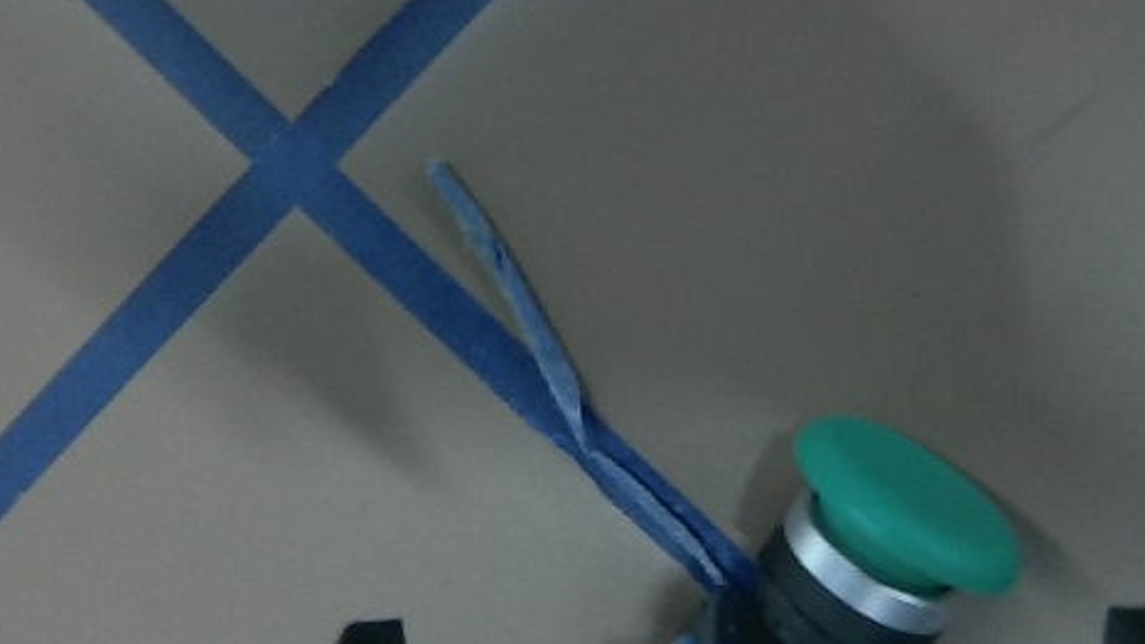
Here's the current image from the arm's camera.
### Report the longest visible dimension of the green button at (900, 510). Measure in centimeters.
3.8 centimeters

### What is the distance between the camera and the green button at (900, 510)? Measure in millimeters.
173 millimeters

